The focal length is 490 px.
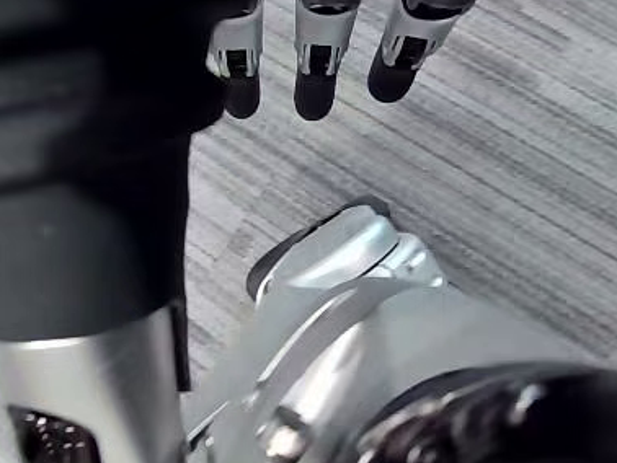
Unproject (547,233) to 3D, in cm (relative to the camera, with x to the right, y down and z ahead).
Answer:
(25.1, 0.3, 56.5)

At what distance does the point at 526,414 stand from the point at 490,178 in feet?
1.769

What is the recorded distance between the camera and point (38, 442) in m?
0.057

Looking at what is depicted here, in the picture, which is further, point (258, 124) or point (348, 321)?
point (258, 124)

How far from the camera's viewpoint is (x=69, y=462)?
59 mm

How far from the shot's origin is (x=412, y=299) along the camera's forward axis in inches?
3.69

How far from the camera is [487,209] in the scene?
573 millimetres

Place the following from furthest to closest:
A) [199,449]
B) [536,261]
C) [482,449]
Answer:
[536,261], [199,449], [482,449]

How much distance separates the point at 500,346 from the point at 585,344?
0.533 m

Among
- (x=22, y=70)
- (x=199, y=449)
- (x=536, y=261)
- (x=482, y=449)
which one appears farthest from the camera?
(x=536, y=261)

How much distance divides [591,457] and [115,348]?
0.063m

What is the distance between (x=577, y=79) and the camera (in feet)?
1.940

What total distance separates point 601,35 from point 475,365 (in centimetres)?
64.4

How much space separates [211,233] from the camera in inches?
23.05

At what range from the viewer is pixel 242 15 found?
0.123m

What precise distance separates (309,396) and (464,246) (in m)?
0.518

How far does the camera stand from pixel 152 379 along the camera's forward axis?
5.9 centimetres

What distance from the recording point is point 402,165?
0.587 metres

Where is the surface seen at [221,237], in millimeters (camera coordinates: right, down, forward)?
(-106, 6, 584)

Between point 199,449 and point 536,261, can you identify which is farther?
point 536,261

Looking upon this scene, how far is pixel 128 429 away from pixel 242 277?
0.518 meters

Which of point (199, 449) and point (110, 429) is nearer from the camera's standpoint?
point (110, 429)

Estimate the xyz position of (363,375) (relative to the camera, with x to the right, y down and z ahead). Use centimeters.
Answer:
(0.8, 2.3, 8.0)
